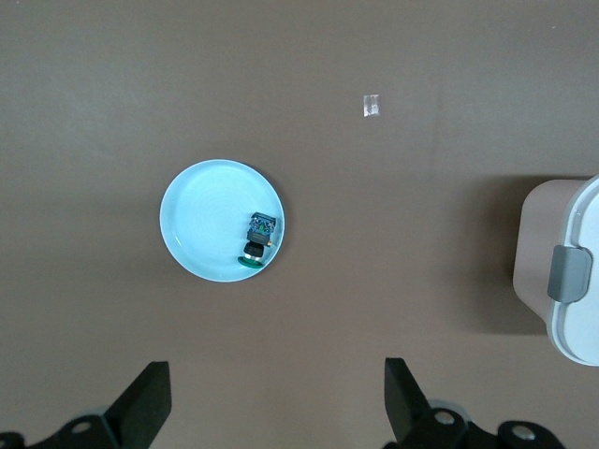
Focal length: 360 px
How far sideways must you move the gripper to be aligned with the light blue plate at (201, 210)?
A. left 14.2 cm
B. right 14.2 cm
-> A
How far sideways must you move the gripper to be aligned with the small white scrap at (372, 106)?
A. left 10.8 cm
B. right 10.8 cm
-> B
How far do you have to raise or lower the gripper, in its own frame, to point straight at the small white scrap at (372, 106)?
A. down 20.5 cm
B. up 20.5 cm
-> B
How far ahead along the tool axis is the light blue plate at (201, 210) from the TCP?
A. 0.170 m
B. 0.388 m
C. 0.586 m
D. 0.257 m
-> B
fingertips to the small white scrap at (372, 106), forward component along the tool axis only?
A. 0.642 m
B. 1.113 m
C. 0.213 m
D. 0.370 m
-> D
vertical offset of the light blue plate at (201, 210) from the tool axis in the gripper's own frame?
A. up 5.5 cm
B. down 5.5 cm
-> A
